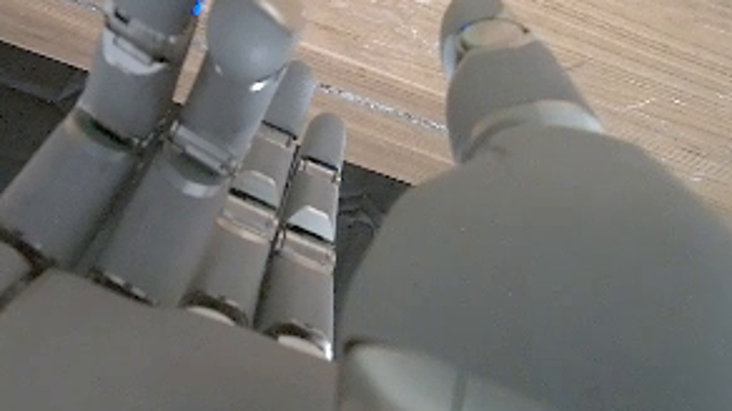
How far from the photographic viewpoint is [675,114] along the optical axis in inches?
15.30

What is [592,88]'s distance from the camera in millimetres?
379

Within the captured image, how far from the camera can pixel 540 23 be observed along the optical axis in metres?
0.316

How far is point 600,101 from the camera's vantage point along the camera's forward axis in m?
0.394

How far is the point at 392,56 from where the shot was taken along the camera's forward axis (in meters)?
0.398

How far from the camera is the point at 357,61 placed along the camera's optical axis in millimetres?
421

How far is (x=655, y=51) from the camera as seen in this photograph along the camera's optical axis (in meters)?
0.318

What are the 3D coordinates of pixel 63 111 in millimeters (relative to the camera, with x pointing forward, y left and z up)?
(638, 378, 109)

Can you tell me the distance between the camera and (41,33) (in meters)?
0.547

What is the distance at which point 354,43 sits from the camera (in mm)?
395
